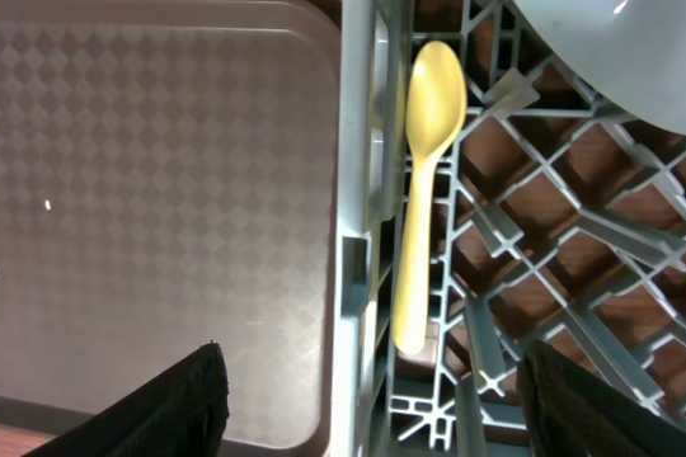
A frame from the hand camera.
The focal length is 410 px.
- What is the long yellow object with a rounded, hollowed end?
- It is a spoon.
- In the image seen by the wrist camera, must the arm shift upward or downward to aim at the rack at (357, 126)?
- up
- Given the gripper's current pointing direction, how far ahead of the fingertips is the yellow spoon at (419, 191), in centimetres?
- 12 centimetres
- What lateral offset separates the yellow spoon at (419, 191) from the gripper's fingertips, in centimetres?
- 3 centimetres right
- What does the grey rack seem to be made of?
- Probably plastic.
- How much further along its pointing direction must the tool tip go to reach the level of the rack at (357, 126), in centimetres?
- 6 centimetres
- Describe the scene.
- A grey dish rack with a diagonal grid base holds a yellow spoon in its narrow side section, and part of a pale, smooth, rounded item shows at the top right. To the left is a flat brownish-grey tray or mat with a checkered diamond pattern. Two dark gripper fingers reach in from the bottom of the view.
